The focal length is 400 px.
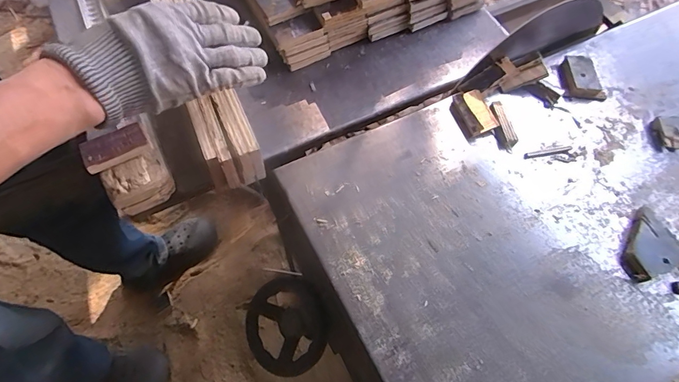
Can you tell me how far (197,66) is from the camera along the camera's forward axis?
0.357 m

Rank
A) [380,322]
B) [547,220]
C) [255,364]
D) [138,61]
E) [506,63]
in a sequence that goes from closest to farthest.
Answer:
1. [138,61]
2. [380,322]
3. [547,220]
4. [506,63]
5. [255,364]

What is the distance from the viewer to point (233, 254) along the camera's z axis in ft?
3.537

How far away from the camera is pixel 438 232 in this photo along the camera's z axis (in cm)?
44.6

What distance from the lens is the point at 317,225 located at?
444mm

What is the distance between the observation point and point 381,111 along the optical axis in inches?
20.46

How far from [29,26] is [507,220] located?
185.3cm

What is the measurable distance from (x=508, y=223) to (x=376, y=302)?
0.178 meters

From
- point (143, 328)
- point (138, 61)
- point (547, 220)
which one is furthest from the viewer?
point (143, 328)

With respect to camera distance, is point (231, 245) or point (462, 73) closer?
point (462, 73)

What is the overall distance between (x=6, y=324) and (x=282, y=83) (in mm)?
499

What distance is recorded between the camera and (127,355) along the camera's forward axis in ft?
3.370

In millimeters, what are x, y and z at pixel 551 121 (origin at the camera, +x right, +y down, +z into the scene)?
(283, -93, 529)

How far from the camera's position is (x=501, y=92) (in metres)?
0.542

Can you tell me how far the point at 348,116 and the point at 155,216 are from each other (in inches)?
36.48

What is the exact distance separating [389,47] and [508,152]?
0.221 metres

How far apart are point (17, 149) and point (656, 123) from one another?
0.691 m

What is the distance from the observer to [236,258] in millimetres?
1064

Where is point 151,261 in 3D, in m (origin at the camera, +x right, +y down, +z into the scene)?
(-0.494, 0.186, 1.053)

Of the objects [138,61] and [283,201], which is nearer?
[138,61]

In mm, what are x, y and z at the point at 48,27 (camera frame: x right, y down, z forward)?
(-1126, -634, 1536)

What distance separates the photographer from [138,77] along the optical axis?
13.09 inches
